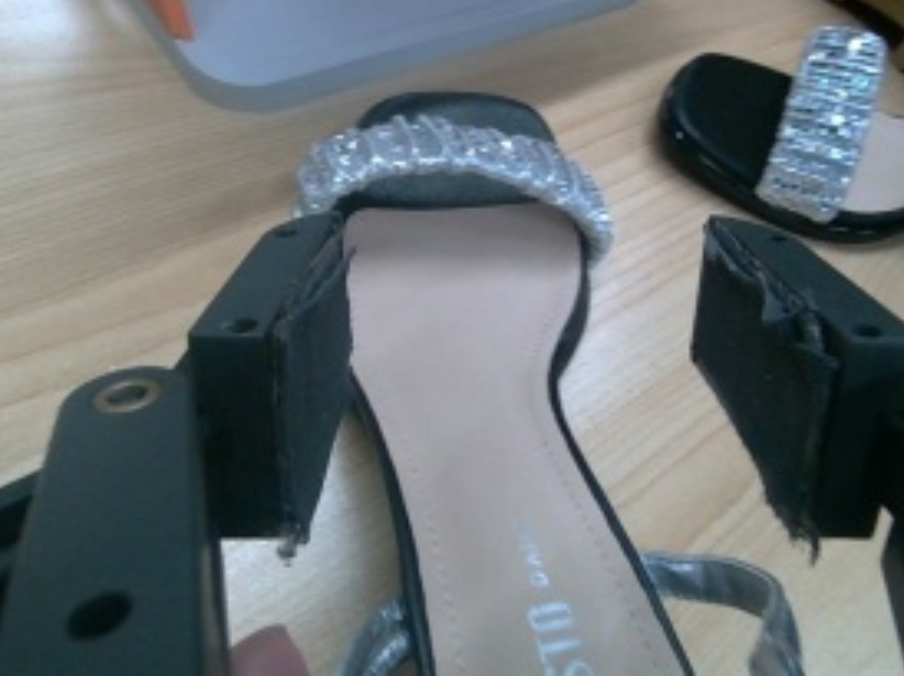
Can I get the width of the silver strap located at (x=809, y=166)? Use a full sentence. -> The silver strap located at (x=809, y=166) measures 29 millimeters across.
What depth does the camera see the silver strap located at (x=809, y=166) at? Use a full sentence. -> The camera sees the silver strap located at (x=809, y=166) at a depth of 268 millimeters.
